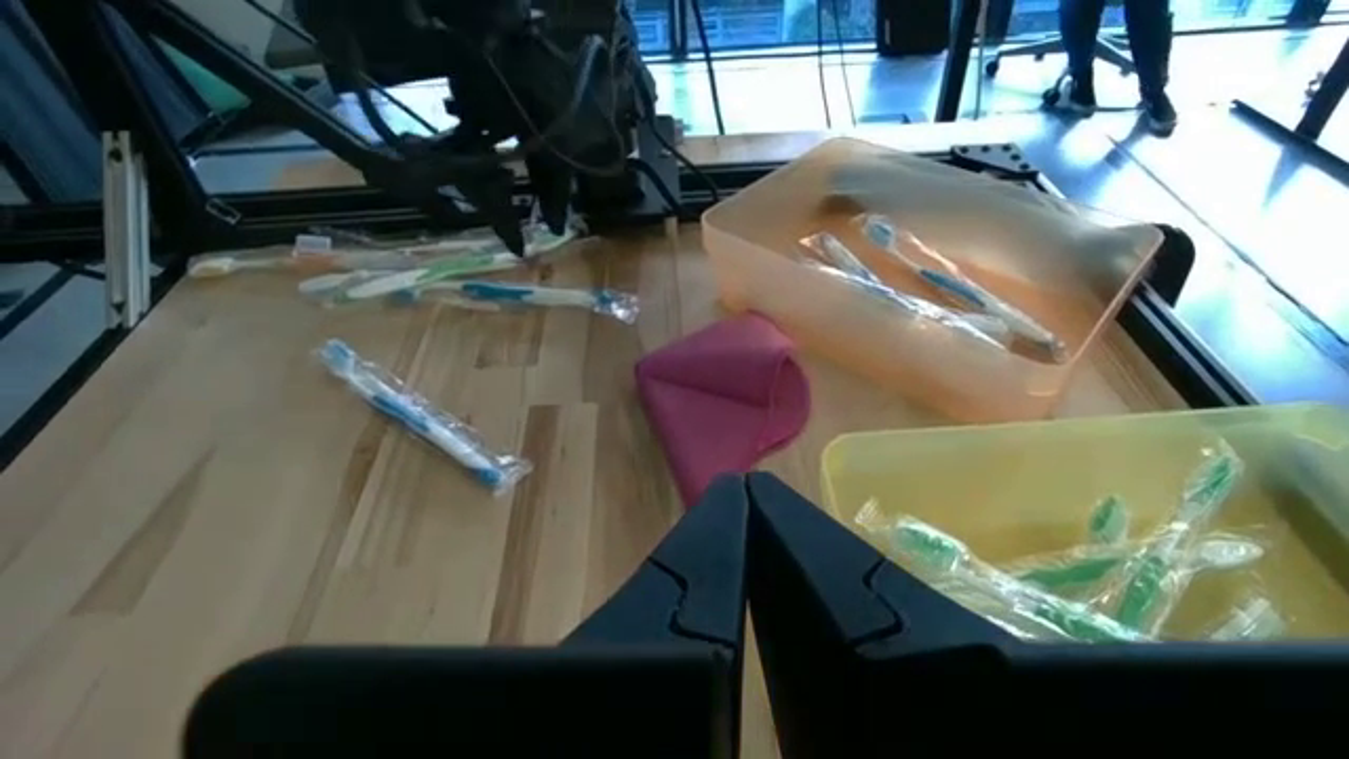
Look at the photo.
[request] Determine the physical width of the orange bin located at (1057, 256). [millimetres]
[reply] 278 millimetres
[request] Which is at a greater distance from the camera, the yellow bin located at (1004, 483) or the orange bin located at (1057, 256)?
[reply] the orange bin
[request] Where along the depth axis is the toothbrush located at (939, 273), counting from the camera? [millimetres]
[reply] 502 millimetres
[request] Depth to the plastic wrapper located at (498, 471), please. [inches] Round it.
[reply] 15 inches
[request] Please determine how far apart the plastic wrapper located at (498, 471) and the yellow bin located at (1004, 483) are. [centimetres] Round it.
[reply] 27 centimetres
